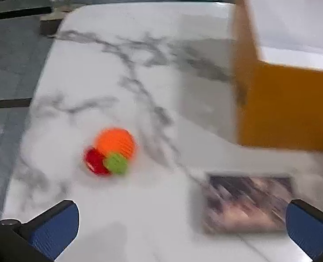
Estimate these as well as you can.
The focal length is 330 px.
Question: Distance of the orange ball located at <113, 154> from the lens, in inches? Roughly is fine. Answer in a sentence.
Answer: The orange ball located at <113, 154> appears at a camera distance of 12 inches.

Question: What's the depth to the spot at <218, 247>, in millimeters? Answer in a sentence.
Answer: From the viewpoint of this photo, the spot at <218, 247> is 266 millimeters away.

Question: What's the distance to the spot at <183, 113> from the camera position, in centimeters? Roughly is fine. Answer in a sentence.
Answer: Relative to the camera, the spot at <183, 113> sits at a depth of 36 centimeters.

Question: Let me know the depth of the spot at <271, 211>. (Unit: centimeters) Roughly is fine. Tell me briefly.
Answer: The spot at <271, 211> is at a depth of 28 centimeters.

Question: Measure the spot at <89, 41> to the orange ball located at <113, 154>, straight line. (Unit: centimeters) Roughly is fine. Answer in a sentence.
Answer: Measured point to point, the spot at <89, 41> and the orange ball located at <113, 154> are 22 centimeters apart.

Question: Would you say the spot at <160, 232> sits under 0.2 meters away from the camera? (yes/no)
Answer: No

